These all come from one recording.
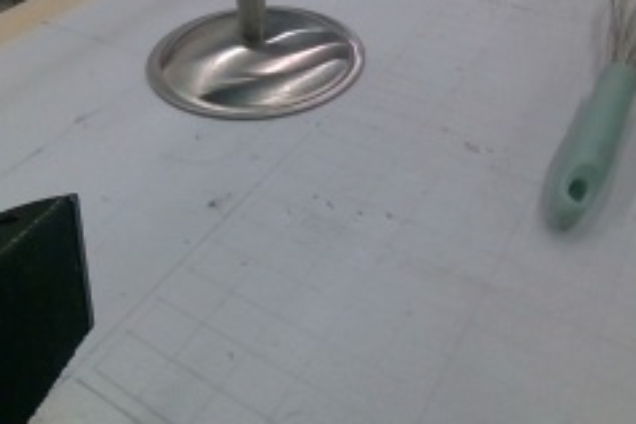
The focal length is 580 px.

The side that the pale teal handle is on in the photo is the right.
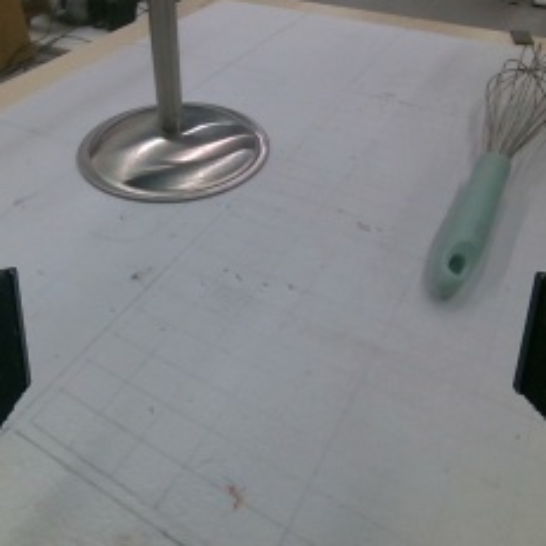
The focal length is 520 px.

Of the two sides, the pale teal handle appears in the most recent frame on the right.
